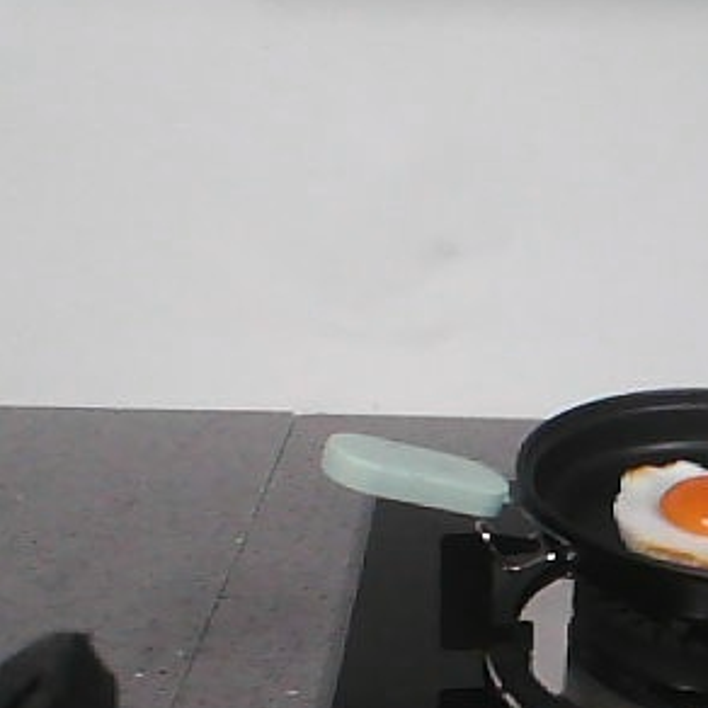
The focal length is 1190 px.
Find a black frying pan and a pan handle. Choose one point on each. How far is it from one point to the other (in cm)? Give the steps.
Black frying pan: pixel (573, 457), depth ≈ 49.3 cm
Pan handle: pixel (384, 469), depth ≈ 37.5 cm
Difference in the image plane ≈ 7.1 cm
Depth difference = 49.3 - 37.5 = 11.8 cm
Total distance = √(difference in the image plane² + depth difference²) = √(7.1² + 11.8²) = 13.8 cm
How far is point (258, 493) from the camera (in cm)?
63.6
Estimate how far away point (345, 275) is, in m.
0.704
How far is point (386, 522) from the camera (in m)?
0.600
